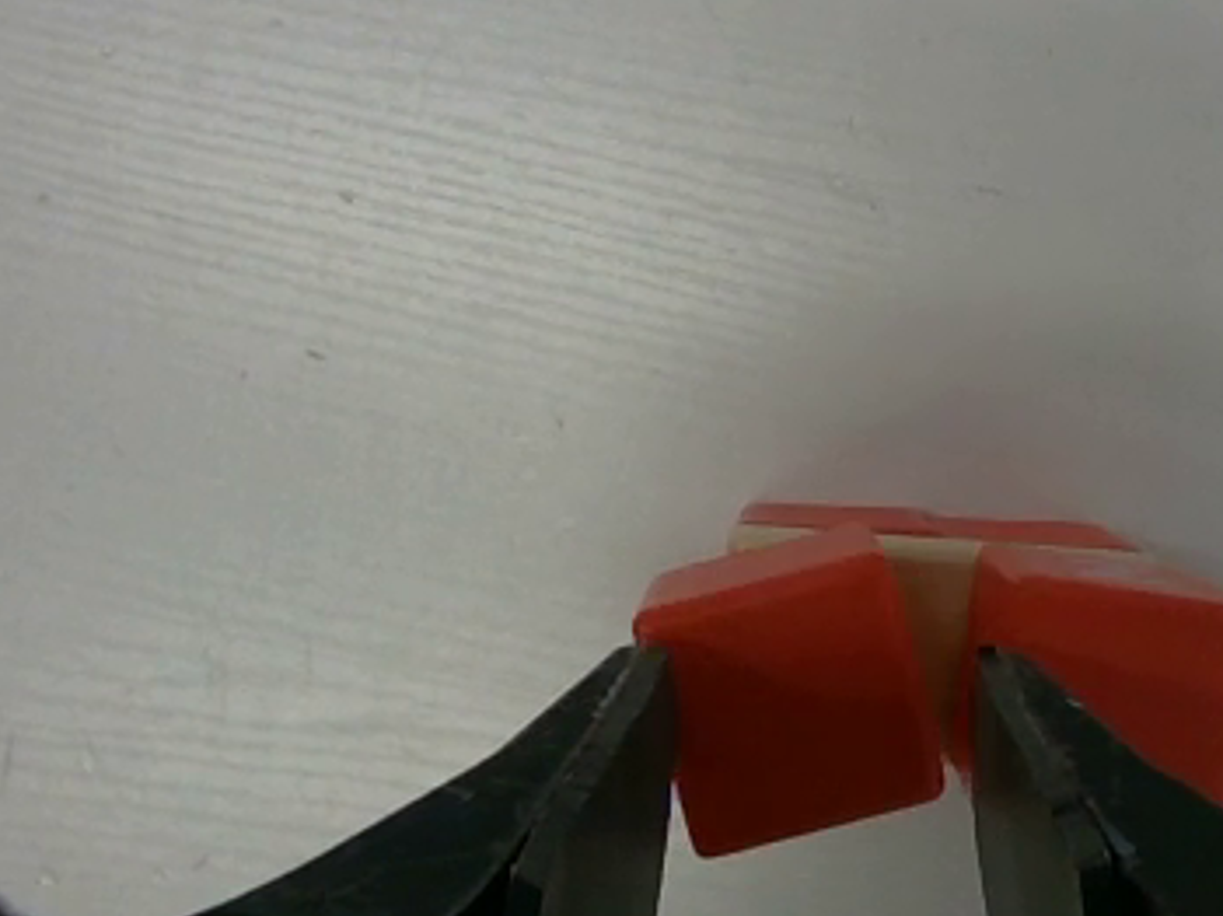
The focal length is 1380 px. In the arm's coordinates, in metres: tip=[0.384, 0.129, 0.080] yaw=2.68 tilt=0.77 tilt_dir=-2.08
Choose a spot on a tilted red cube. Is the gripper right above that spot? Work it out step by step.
Tilted red cube: pixel (798, 687)
Where the gripper would land: (816, 680)
Gap right in the picture ≈ -0.002 m
Gap up in the picture ≈ -0.001 m
Picture right, in the arm's axes = (cos(yaw), sin(yaw)) = (cos(2.68), sin(2.68)) = (-0.895, 0.445)
Picture up, in the arm's axes = (-sin(yaw), cos(yaw)) = (-0.445, -0.895)
Move = gap right · picture right + gap up · picture up = -0.002 · (-0.895, 0.445) + (-0.001) · (-0.445, -0.895) = (0.002, 0.000) m
New position = tip + move = (0.384, 0.129) + (0.002, 0.000) = (0.386, 0.129) m
Length of the move = √(0.002² + 0.000²) = 0.002 m
Lined up (within 0.02 m)? 0.002 < 0.02, so yes
